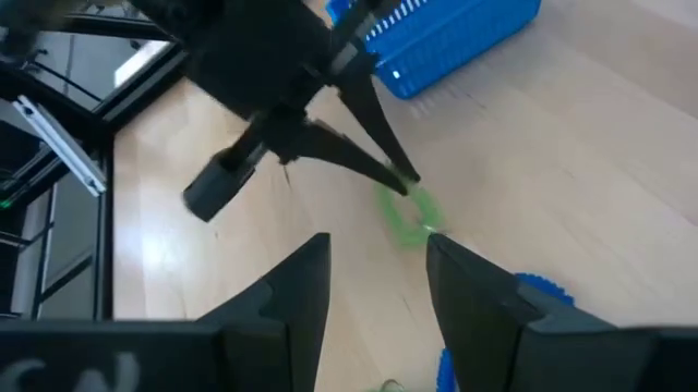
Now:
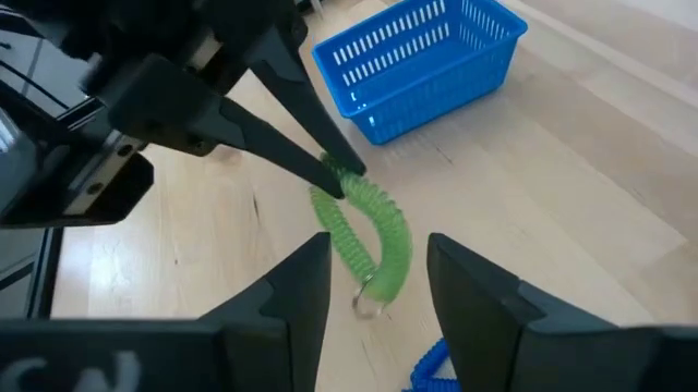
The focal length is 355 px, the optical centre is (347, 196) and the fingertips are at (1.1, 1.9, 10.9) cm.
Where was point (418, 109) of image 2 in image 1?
[444, 56]
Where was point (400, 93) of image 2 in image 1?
[421, 40]
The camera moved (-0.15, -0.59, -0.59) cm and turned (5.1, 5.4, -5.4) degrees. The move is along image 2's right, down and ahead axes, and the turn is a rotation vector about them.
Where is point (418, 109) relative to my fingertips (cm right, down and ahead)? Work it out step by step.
Match in image 1: (444, 56)
Lens distortion: small
With the camera's turn undone = (444, 56) rotated by (-5.1, -5.4, 5.4) degrees = (417, 102)
Disparity in y = 102 - 109 = -7 px, too small to triangulate
Depth ≈ 30.0 cm
Right of the camera = (x - centre x) · depth / focal length = (418 - 347) · 30.0 / 355 = 6.0 cm
Down from the camera = (y - centre y) · depth / focal length = (109 - 196) · 30.0 / 355 = -7.4 cm
Offset = (right, down, depth) - fingertips = (6.0, -7.4, 30.0) - (1.1, 1.9, 10.9) = (4.9, -9.3, 19.1) cm
Between the fingers? no
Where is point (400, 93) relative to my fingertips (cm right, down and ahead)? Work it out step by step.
Match in image 1: (421, 40)
Lens distortion: small
With the camera's turn undone = (421, 40) rotated by (-5.1, -5.4, 5.4) degrees = (397, 84)
Disparity in y = 84 - 93 = -9 px, too small to triangulate
Depth ≈ 27.6 cm
Right of the camera = (x - centre x) · depth / focal length = (400 - 347) · 27.6 / 355 = 4.1 cm
Down from the camera = (y - centre y) · depth / focal length = (93 - 196) · 27.6 / 355 = -8.0 cm
Offset = (right, down, depth) - fingertips = (4.1, -8.0, 27.6) - (1.1, 1.9, 10.9) = (3.0, -9.9, 16.7) cm
Between the fingers? no
